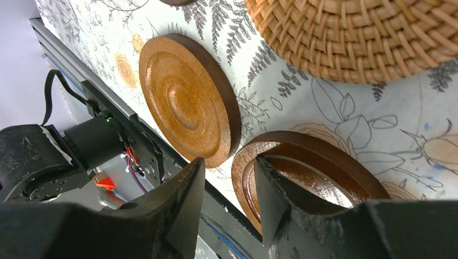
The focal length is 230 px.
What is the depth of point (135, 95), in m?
0.262
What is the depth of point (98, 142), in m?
0.303
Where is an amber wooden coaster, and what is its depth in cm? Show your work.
Pixel: (189, 96)
Edges: (155, 37), (225, 160)
Size in pixels = sqrt((225 - 155)^2 + (160 - 37)^2) = 142 px
Real size ≈ 10.0 cm
Distance = focal length * real size / size in pixels = 230 * 10.0 / 142 = 16.2 cm
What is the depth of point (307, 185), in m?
0.126
